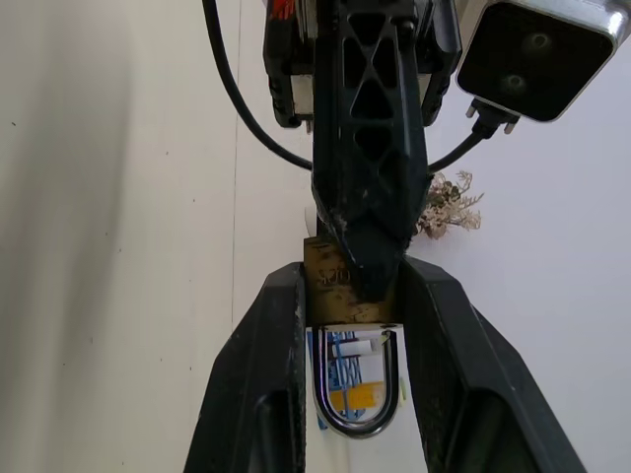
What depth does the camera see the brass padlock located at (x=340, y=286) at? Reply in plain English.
The z-distance from the camera to the brass padlock located at (x=340, y=286) is 9.2 centimeters.
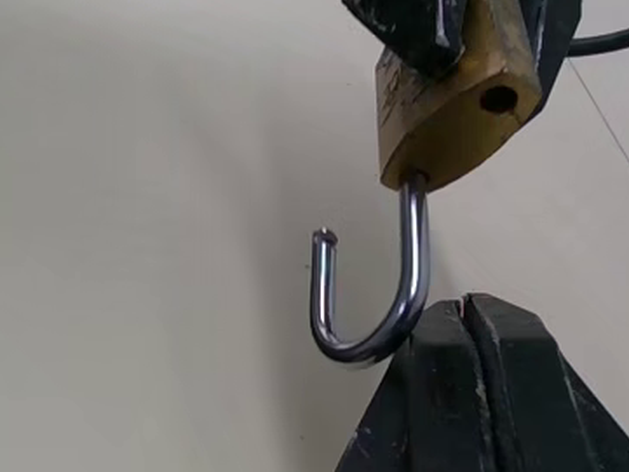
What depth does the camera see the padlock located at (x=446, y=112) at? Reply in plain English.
The z-distance from the camera to the padlock located at (x=446, y=112) is 8.4 centimeters.
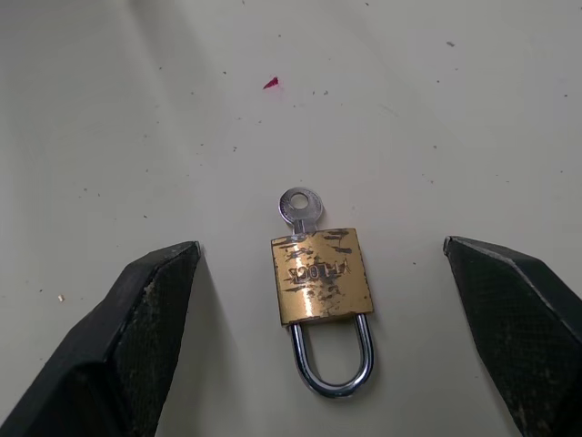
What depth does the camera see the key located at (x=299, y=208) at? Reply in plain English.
The z-distance from the camera to the key located at (x=299, y=208) is 11.0 centimeters.
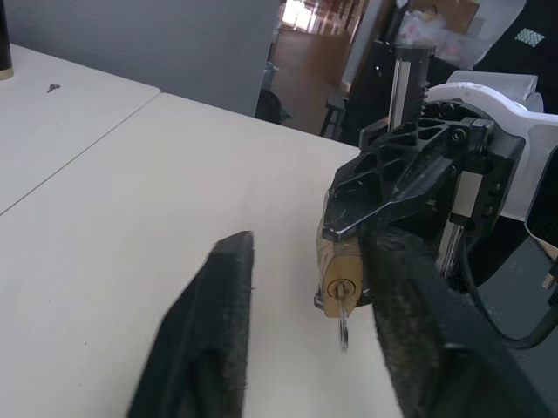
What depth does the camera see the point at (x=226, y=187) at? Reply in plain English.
The z-distance from the camera to the point at (x=226, y=187) is 39.4 centimeters.
